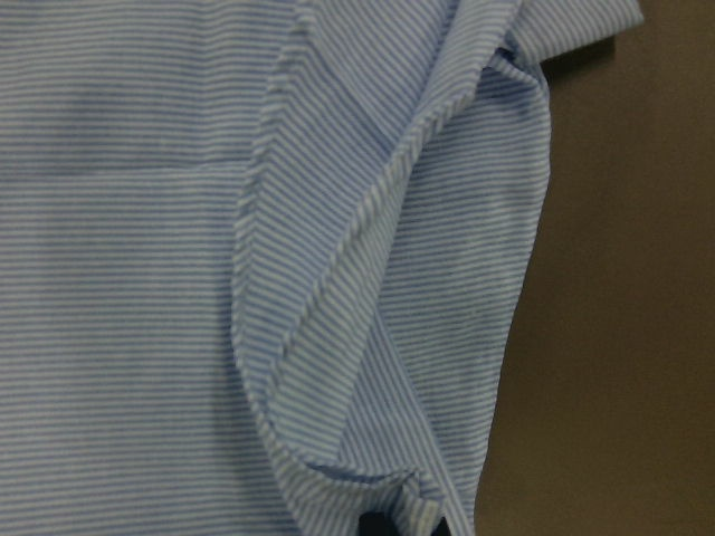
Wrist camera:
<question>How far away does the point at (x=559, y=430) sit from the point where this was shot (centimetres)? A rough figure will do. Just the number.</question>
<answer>19</answer>
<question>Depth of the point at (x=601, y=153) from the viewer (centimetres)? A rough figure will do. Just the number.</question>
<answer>19</answer>
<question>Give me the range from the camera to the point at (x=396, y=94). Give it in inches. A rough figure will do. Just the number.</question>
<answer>7</answer>
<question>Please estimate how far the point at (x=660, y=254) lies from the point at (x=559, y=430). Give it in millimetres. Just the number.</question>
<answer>76</answer>
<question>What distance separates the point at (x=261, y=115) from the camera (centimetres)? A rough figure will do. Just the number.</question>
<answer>17</answer>
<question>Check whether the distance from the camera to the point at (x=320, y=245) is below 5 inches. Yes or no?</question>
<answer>No</answer>
